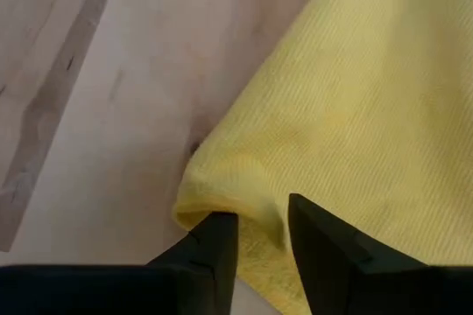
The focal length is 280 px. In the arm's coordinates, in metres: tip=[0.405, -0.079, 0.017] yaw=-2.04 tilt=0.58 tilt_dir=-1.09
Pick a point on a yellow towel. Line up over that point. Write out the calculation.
Yellow towel: pixel (364, 126)
Spot straight below the gripper: (261, 210)
Gap right in the picture ≈ 0.057 m
Gap up in the picture ≈ 0.038 m
Picture right, in the arm's axes = (cos(yaw), sin(yaw)) = (cos(-2.04), sin(-2.04)) = (-0.452, -0.892)
Picture up, in the arm's axes = (-sin(yaw), cos(yaw)) = (0.892, -0.452)
Move = gap right × picture right + gap up × picture up = 0.057 × (-0.452, -0.892) + 0.038 × (0.892, -0.452) = (0.008, -0.068) m
Goal = tip + move = (0.405, -0.079) + (0.008, -0.068) = (0.413, -0.147) m
Distance to move = √(0.008² + (-0.068)²) = 0.068 m
Lined up already (within 0.02 m)? 0.068 ≥ 0.02, so no
